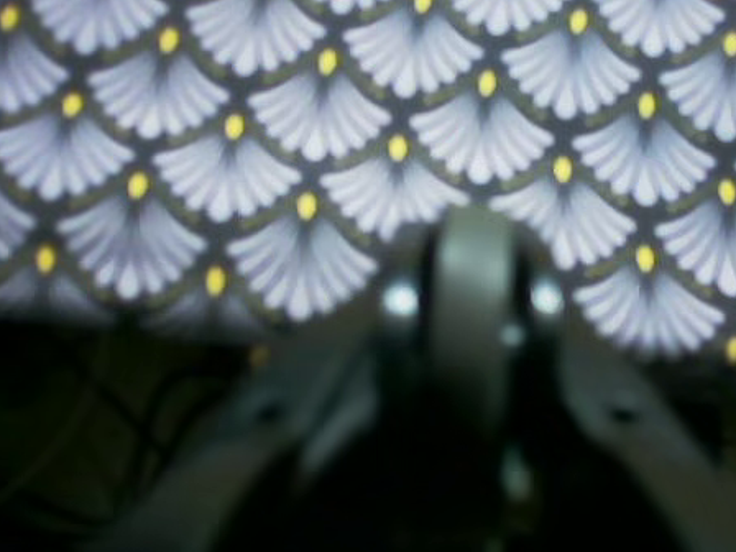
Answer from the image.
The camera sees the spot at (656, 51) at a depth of 0.22 meters.
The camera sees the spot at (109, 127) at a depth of 0.22 meters.
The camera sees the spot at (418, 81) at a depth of 0.22 meters.
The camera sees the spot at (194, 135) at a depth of 0.22 meters.
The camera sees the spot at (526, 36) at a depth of 0.22 meters.
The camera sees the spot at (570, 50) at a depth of 0.22 meters.
